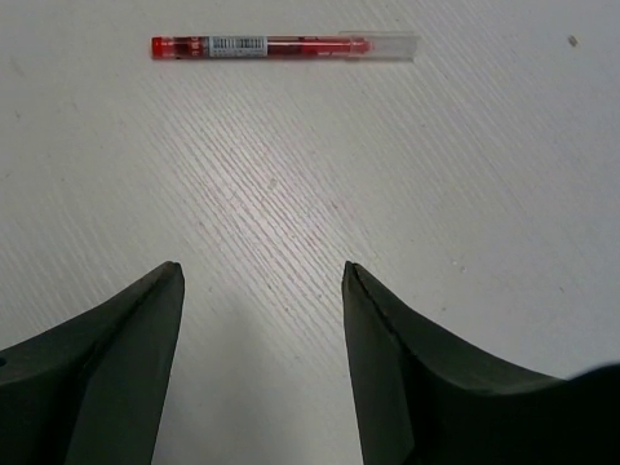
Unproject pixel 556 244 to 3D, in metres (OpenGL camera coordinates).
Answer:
(0.134, -0.007, -0.282)

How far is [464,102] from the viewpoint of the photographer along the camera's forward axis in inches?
11.14

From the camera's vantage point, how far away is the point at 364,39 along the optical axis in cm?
26.9

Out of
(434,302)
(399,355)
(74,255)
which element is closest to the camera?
(399,355)

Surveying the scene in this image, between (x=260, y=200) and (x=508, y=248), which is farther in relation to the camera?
(x=508, y=248)

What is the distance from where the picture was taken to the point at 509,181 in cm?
28.2

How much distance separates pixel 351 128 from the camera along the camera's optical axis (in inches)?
10.51

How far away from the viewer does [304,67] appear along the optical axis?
26.6 centimetres

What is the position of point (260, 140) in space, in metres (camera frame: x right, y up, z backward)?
(-0.025, 0.047, -0.256)

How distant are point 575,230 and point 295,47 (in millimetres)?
183

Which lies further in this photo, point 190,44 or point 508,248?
point 508,248

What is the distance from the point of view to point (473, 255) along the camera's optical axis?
27.1 cm

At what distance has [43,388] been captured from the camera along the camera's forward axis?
6.3 cm

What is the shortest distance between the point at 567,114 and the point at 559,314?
11.5 centimetres

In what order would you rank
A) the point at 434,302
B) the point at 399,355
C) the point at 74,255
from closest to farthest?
1. the point at 399,355
2. the point at 74,255
3. the point at 434,302

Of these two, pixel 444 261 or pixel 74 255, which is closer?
pixel 74 255

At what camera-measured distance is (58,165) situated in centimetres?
23.3

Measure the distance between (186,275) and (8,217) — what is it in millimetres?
86

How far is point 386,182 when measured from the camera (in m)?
0.267

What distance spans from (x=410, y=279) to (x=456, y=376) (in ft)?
0.627

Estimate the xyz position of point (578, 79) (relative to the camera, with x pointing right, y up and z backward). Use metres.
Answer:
(0.157, 0.090, -0.301)

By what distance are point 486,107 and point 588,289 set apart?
11.4 cm

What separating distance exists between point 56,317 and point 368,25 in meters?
0.220
